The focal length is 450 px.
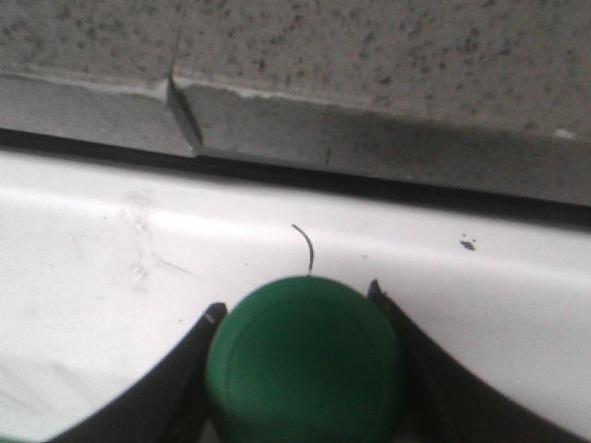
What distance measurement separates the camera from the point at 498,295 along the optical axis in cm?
19.6

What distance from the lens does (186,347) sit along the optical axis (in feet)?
0.291

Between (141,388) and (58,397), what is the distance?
0.133 meters

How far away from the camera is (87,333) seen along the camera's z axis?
190 mm

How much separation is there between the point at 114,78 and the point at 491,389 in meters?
0.108

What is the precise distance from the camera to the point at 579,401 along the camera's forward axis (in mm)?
186

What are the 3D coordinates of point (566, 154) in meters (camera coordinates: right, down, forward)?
(0.071, -0.015, 0.119)

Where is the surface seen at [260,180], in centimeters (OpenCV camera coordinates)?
(-1.5, -1.4, 20.9)

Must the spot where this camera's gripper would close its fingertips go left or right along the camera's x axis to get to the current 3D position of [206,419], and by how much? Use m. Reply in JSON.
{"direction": "left", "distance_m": 0.019}

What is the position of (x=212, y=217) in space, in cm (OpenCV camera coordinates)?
(-3.6, 0.3, 20.4)

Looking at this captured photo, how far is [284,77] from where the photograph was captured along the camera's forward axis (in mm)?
115

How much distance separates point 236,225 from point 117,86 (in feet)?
0.319

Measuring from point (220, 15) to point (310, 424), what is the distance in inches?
3.91

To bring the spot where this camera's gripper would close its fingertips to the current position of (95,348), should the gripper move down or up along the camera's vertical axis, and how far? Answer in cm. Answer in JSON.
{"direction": "down", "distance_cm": 2.5}

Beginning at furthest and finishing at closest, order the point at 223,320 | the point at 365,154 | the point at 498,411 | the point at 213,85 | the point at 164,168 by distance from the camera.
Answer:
1. the point at 164,168
2. the point at 365,154
3. the point at 213,85
4. the point at 223,320
5. the point at 498,411

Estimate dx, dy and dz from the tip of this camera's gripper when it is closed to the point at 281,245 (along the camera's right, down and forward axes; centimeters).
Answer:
(-0.8, -1.6, 8.5)

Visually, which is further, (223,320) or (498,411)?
(223,320)

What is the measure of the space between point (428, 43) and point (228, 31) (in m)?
0.052

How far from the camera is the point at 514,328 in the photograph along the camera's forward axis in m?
0.193

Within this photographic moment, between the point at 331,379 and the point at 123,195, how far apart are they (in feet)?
0.503

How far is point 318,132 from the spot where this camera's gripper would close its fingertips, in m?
0.055

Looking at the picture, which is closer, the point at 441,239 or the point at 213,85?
the point at 213,85

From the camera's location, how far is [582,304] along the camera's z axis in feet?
0.641

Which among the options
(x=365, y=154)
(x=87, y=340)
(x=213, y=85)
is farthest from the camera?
(x=87, y=340)

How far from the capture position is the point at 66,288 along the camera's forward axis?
0.642 feet

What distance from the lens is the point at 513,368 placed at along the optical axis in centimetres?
18.9

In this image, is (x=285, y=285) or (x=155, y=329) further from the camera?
(x=155, y=329)
